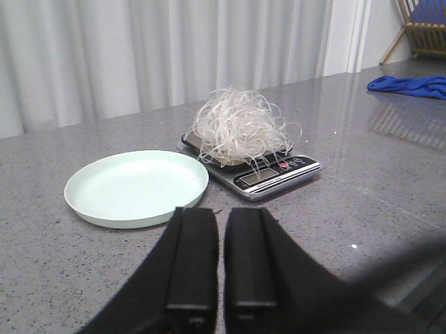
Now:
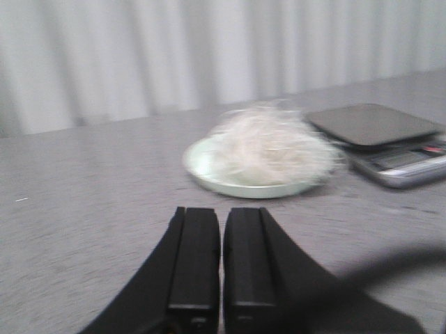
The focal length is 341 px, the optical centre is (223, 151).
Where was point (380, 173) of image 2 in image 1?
[242, 190]
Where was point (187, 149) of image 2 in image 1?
[64, 174]
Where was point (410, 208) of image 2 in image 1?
hidden
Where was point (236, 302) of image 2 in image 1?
on the gripper
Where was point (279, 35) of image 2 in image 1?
[158, 50]
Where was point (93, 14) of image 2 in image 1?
out of view
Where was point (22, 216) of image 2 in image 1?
out of view
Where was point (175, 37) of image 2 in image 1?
[44, 52]
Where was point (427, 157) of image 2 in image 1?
[278, 172]
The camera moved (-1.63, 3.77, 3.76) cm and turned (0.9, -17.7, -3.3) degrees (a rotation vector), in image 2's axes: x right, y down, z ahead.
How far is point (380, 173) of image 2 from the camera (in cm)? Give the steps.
In image 1: (242, 190)
Lens distortion: small
With the camera's turn undone = (242, 190) rotated by (-0.9, 17.7, 3.3) degrees = (351, 203)
Disparity in y = 203 - 173 = 30 px
Pixels from centre = 203 - 151 = 52 px
Depth = (focal length * move down - pixels from centre * move ahead) / disparity = (341 * 3.77 - 52 * 3.76) / 30 = (1285.57 - 195.52) / 30 = 1090.05 / 30 = 36.3 cm
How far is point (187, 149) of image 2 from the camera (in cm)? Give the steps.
In image 1: (64, 174)
Lens distortion: small
With the camera's turn undone = (64, 174) rotated by (-0.9, 17.7, 3.3) degrees = (178, 172)
Disparity in y = 172 - 149 = 23 px
Pixels from centre = 172 - 151 = 21 px
Depth = (focal length * move down - pixels from centre * move ahead) / disparity = (341 * 3.77 - 21 * 3.76) / 23 = (1285.57 - 78.96) / 23 = 1206.61 / 23 = 52.5 cm
